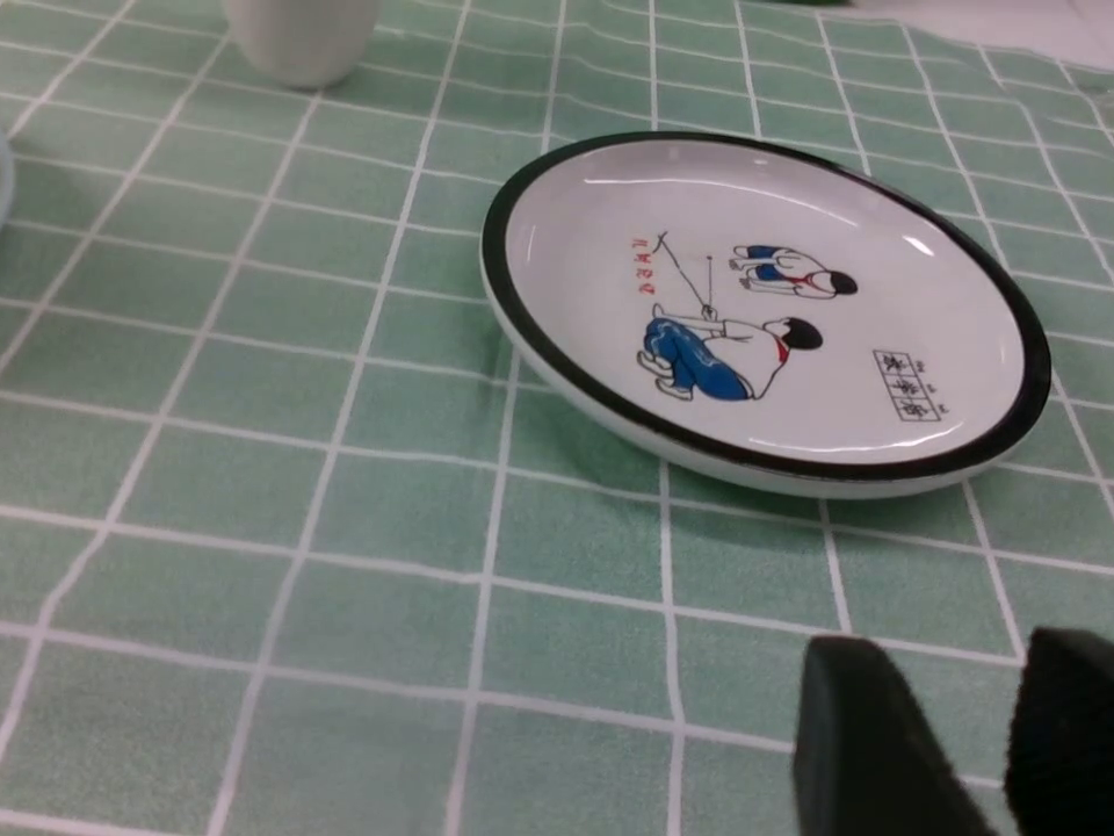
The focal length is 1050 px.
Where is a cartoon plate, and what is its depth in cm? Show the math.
Position in the image: (779, 326)
Edges: (487, 220), (1040, 413)
Span in pixels = sqrt((1040 - 487)^2 + (413 - 220)^2) = 586 px
Actual span: about 19.3 cm
Depth = focal length * actual span / span in pixels = 1050 * 19.3 / 586 = 34.6 cm
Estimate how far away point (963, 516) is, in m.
0.332
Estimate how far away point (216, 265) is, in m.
0.354
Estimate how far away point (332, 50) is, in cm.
43.8
